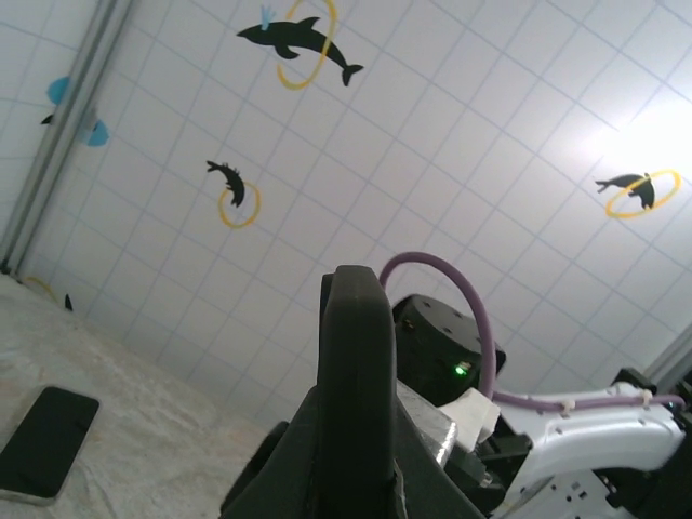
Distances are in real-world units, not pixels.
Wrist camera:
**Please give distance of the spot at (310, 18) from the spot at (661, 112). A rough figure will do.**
0.54m

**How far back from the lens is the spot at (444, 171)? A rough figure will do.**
0.67m

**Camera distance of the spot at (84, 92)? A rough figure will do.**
0.64m

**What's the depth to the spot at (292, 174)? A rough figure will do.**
0.68m

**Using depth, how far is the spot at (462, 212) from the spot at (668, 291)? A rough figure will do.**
0.38m

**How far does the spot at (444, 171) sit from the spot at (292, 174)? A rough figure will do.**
0.24m

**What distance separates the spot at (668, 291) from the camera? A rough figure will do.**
0.70m

